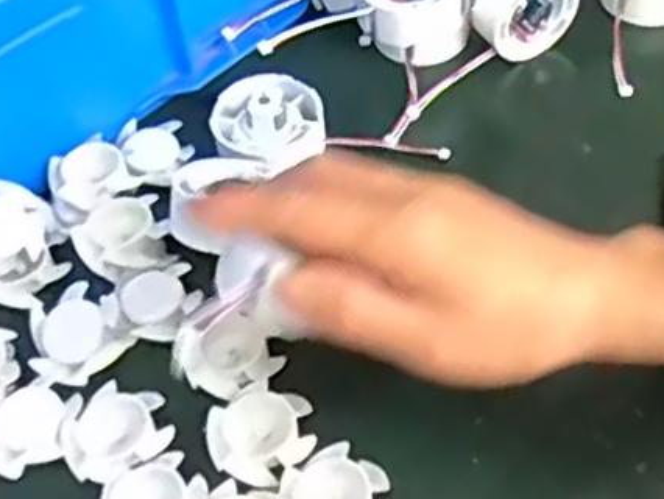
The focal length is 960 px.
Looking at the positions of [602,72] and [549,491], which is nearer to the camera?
[549,491]

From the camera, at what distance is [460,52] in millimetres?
517

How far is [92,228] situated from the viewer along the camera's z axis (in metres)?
0.440

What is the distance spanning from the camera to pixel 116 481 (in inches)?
14.92

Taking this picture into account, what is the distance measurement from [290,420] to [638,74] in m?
0.269

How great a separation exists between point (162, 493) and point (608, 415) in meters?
0.176

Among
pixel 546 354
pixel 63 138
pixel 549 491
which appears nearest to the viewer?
pixel 546 354

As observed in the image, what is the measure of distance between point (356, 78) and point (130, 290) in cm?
18.0

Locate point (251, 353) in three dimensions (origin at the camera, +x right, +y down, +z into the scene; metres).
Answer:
(-0.033, 0.043, 0.409)

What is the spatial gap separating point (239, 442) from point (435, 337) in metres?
0.106

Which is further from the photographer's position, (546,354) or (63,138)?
(63,138)

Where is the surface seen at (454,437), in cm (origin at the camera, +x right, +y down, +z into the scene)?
(4.9, 7.5, 38.5)

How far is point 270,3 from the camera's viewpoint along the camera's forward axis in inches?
20.87

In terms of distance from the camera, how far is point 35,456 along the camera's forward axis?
15.39 inches

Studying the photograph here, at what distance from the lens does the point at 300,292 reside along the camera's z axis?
0.326m

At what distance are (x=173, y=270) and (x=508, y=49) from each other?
211mm

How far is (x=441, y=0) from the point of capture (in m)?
0.481

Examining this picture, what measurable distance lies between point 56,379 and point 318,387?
0.109 m

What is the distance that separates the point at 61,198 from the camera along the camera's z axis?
1.489 ft

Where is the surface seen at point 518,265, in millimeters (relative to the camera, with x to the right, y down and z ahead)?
(63, 6, 318)

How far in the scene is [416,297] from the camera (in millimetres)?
316

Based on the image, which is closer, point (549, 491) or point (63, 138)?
point (549, 491)

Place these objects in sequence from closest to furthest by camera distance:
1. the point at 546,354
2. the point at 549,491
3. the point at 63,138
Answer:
the point at 546,354
the point at 549,491
the point at 63,138
